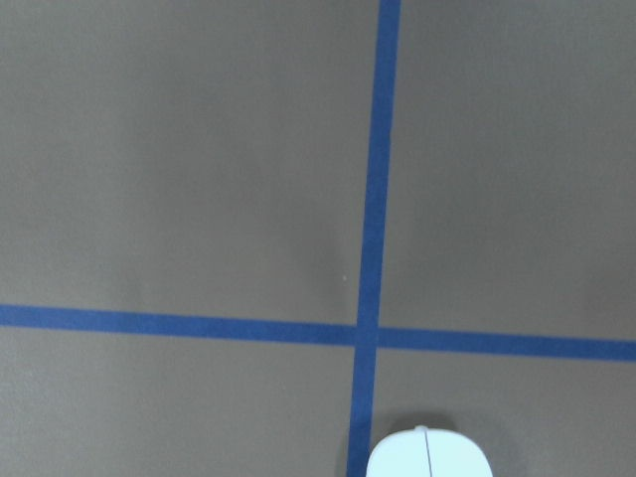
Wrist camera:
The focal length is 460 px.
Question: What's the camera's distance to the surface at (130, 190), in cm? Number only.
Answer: 21.3

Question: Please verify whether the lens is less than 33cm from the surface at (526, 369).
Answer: Yes

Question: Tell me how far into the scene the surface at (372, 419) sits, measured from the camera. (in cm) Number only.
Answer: 21.3

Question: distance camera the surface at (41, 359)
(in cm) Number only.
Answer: 21.3

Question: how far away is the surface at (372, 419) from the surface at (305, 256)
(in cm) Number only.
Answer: 8.1

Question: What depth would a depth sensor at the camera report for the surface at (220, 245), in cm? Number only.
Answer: 21.3

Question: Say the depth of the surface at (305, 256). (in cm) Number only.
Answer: 21.3

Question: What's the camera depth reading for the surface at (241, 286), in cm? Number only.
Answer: 21.3

